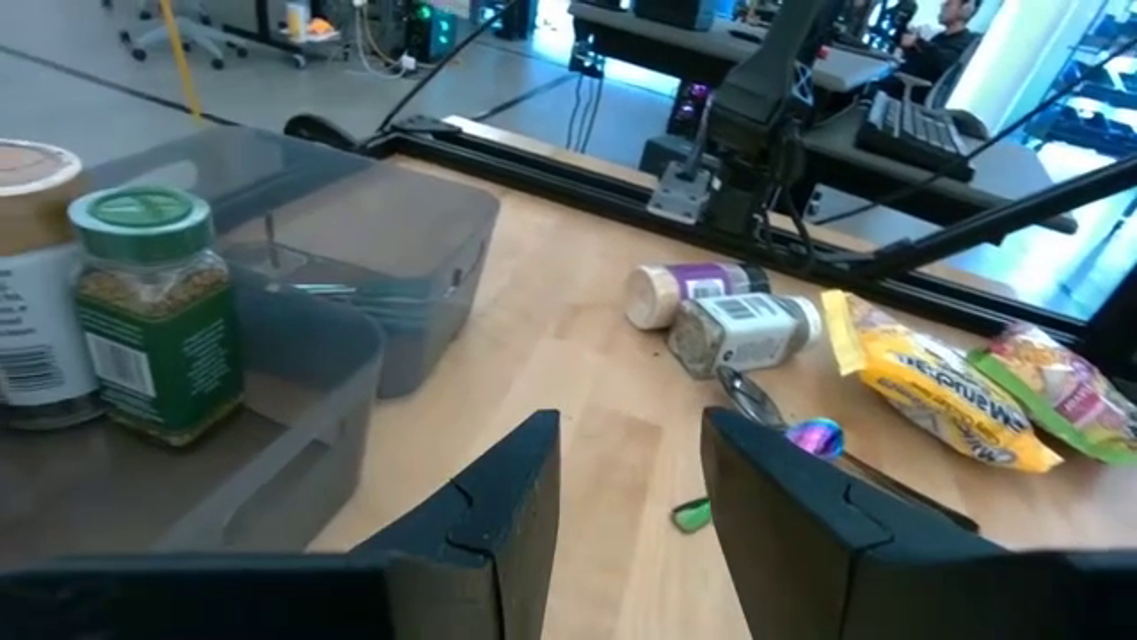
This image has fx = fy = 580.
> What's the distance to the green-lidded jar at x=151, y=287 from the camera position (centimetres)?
21.7 cm.
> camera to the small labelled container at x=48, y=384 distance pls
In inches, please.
9.4 in.
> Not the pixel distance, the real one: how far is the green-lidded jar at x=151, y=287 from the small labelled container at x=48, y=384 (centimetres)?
7.6 cm.
